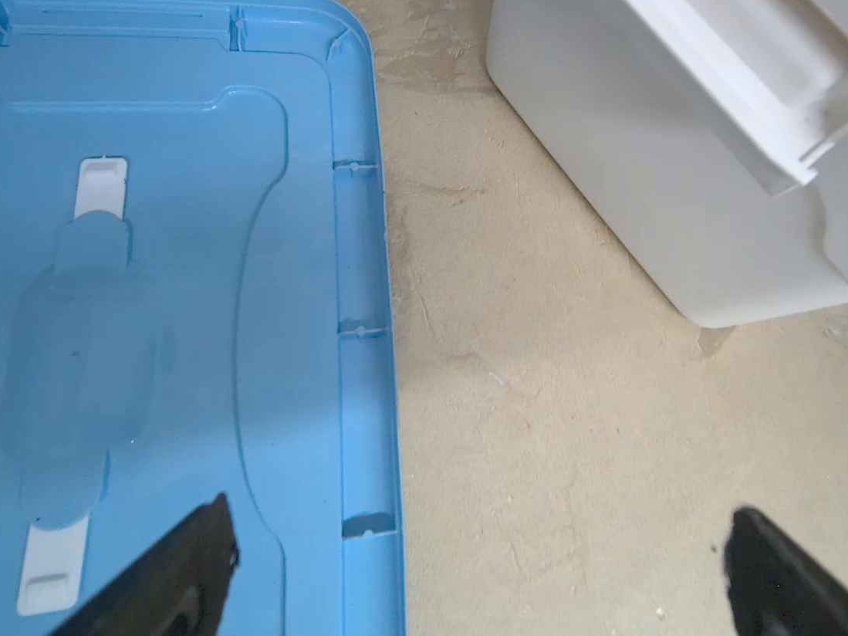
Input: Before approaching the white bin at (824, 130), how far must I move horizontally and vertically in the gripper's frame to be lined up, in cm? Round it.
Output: Right 9 cm, up 5 cm
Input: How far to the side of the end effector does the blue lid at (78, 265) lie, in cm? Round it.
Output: Left 17 cm
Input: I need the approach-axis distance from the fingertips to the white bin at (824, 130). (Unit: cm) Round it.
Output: ~7 cm
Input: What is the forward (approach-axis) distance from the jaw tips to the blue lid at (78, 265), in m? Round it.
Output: ~0.13 m
